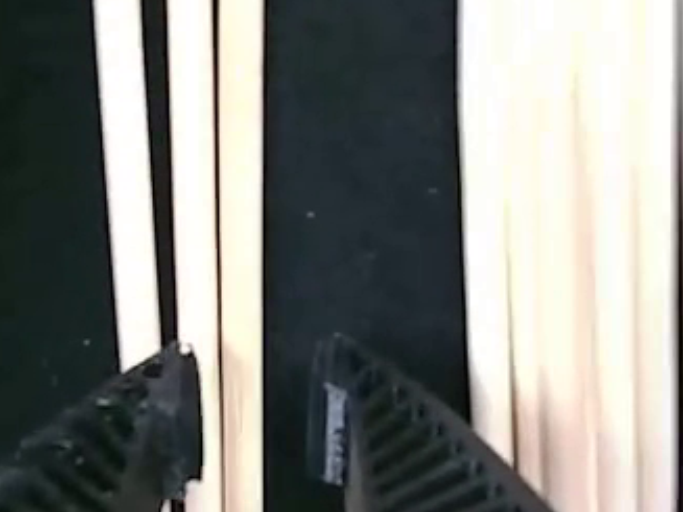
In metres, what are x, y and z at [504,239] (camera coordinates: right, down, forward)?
(0.022, -0.002, 0.132)

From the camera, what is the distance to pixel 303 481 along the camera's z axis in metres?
0.139

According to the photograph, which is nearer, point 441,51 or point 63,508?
point 63,508

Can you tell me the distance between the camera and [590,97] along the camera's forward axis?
0.418ft

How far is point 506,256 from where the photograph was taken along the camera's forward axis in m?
0.132

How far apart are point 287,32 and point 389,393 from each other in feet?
0.158

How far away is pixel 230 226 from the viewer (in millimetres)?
128

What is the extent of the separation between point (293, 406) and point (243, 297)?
18 mm

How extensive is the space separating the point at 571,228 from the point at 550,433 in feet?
0.098

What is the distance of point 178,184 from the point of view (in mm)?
126

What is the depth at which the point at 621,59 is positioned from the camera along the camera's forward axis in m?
0.126

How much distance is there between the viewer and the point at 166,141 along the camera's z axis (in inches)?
4.92

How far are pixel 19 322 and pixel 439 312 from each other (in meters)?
0.059

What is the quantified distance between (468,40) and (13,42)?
0.059m

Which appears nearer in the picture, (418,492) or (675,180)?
(418,492)

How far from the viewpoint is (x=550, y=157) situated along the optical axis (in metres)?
0.129

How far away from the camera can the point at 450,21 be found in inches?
4.91

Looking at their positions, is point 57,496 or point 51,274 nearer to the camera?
point 57,496

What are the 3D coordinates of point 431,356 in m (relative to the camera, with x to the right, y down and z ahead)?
(0.013, 0.014, 0.136)

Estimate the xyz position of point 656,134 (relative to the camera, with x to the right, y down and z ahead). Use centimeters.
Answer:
(4.2, -1.6, 12.9)

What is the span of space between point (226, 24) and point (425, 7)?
0.026 m
